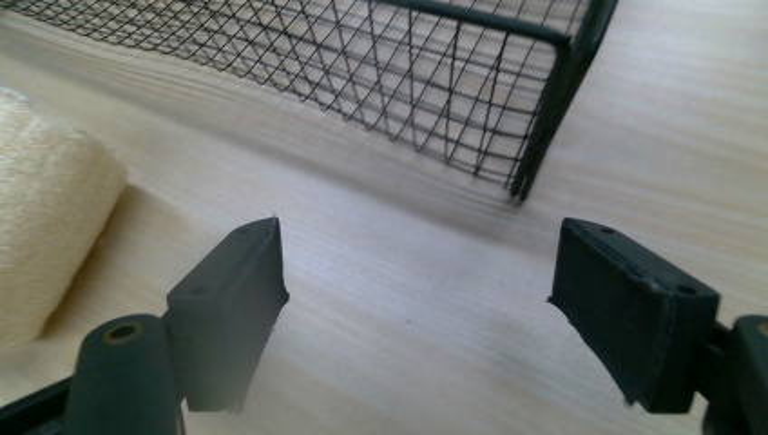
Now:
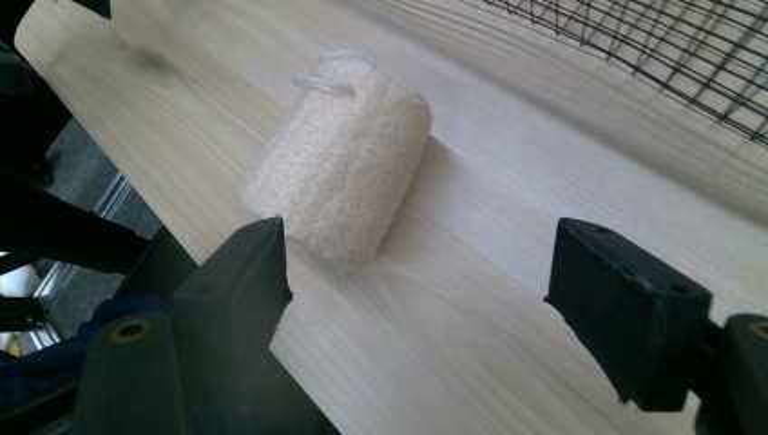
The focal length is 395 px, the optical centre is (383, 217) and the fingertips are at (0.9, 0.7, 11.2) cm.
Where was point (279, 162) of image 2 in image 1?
out of view
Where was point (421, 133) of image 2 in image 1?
[96, 174]
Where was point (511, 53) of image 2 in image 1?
[218, 102]
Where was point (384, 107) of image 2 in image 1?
[22, 141]
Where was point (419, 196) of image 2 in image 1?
[118, 253]
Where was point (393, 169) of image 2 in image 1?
[38, 211]
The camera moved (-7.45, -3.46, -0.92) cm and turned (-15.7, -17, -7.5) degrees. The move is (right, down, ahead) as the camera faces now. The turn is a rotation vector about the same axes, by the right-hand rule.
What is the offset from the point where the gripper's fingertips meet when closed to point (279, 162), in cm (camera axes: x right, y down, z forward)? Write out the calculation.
Match in image 1: out of view, so can't triangulate
Depth ≈ 15.4 cm
Right of the camera = (x - centre x) * depth / focal length = (279 - 383) * 15.4 / 395 = -4.1 cm
Down from the camera = (y - centre y) * depth / focal length = (162 - 217) * 15.4 / 395 = -2.1 cm
From the fingertips = (right, down, depth) - fingertips = (-4.1, -2.1, 15.4) - (0.9, 0.7, 11.2) = (-5.0, -2.8, 4.2) cm
Would closing now pinch that exact spot? no
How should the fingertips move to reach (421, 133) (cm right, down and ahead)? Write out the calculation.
Match in image 1: (96, 174)
Lens distortion: small
Without the rotation = (96, 174) rotated by (15.7, 17, 7.5) degrees = (247, 45)
Disparity in x = 247 - 421 = -174 px
Pixels from centre = 247 - 383 = -136 px
Depth = (focal length * move right - pixels from centre * move ahead) / disparity = (395 * (-7.45) - (-136) * (-0.92)) / (-174) = (-2942.75 - 125.12) / (-174) = -3067.87 / (-174) = 17.6 cm
Right of the camera = (x - centre x) * depth / focal length = (421 - 383) * 17.6 / 395 = 1.7 cm
Down from the camera = (y - centre y) * depth / focal length = (133 - 217) * 17.6 / 395 = -3.7 cm
From the fingertips = (right, down, depth) - fingertips = (1.7, -3.7, 17.6) - (0.9, 0.7, 11.2) = (0.8, -4.4, 6.4) cm
Would closing now pinch that exact spot? no
